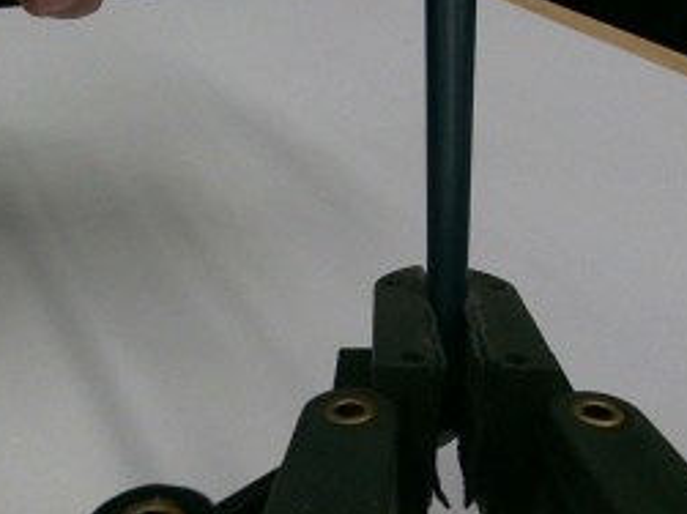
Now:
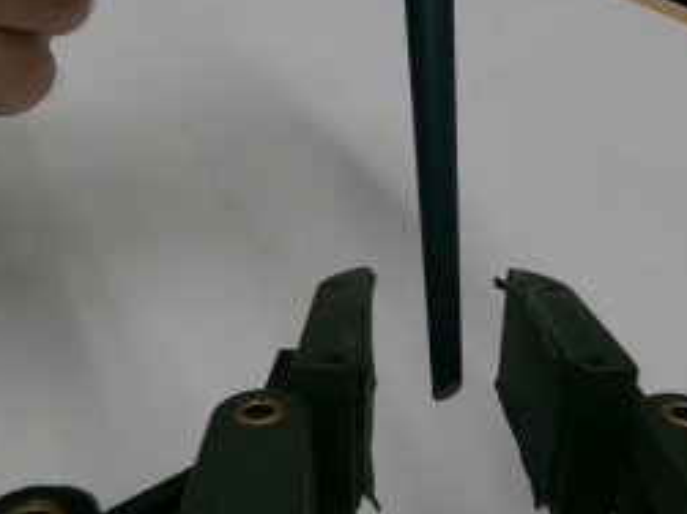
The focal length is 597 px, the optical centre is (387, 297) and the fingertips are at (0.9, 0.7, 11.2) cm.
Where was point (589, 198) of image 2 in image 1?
[493, 200]
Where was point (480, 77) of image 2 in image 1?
[391, 90]
